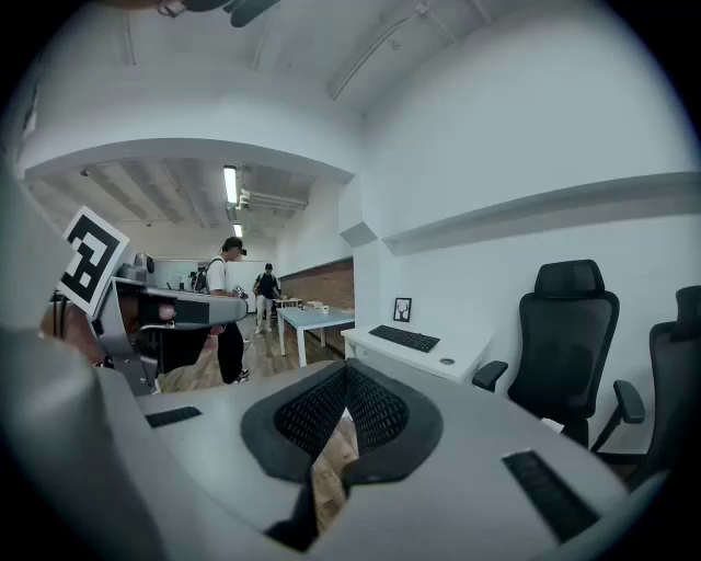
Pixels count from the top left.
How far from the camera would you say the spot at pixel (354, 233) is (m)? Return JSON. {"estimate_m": 1.51}
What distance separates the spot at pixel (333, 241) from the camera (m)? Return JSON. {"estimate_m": 2.21}
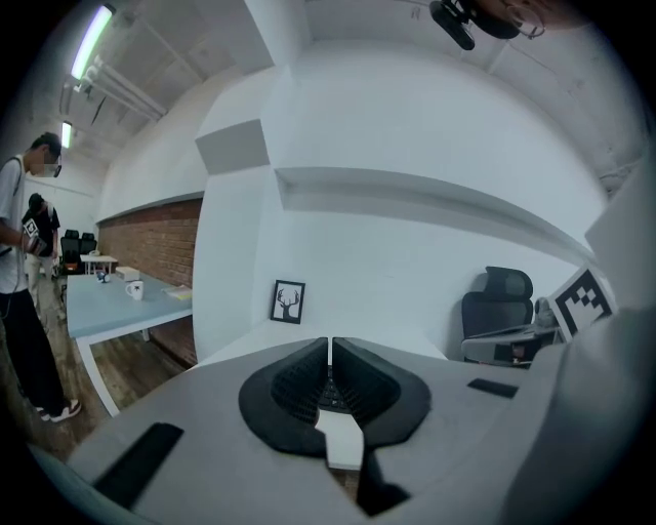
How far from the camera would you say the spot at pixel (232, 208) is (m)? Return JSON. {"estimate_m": 0.61}
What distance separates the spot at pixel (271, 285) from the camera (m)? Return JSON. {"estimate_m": 0.72}
